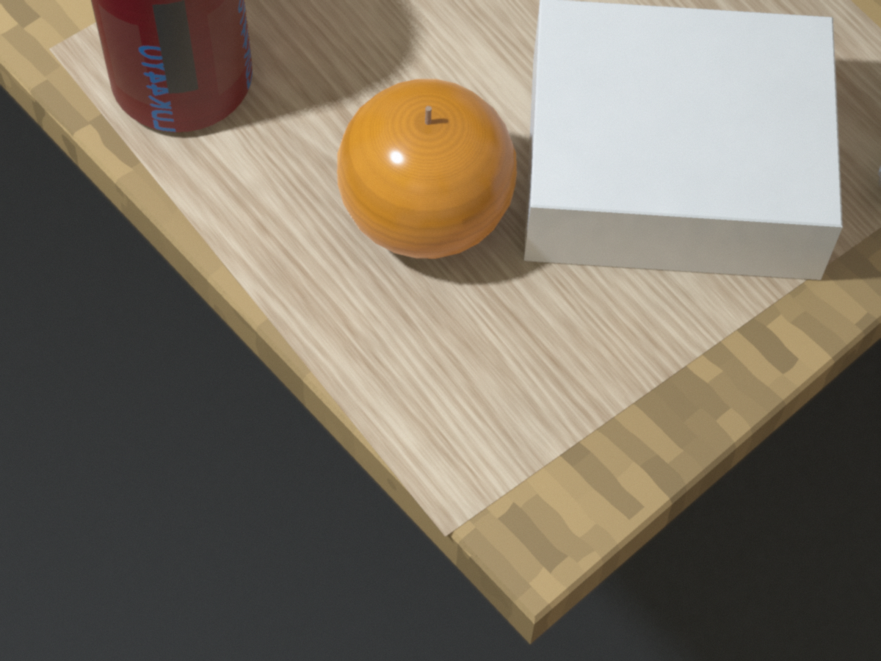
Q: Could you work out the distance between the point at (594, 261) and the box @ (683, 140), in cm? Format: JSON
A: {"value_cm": 6.6}
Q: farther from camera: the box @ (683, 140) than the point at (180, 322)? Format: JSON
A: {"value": false}
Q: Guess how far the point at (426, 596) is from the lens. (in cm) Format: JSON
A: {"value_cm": 145.1}
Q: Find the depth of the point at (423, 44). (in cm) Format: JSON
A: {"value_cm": 88.1}
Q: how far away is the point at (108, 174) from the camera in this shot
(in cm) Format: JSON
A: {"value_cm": 84.6}
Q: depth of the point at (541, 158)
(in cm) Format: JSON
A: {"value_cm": 79.7}
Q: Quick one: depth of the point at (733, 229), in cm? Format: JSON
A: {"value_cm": 79.3}
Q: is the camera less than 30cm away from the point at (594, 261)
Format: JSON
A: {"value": false}
